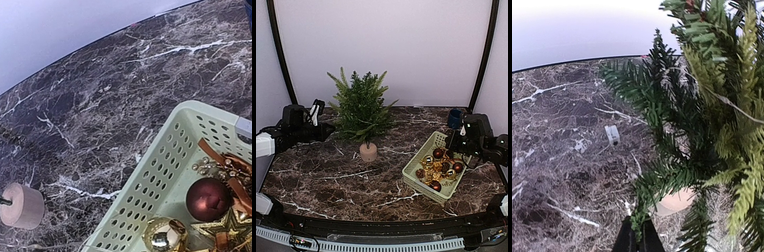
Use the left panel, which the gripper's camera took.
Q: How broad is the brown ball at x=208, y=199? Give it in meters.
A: I'd put it at 0.046 metres.
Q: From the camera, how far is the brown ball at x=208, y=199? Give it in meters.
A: About 0.218 metres.
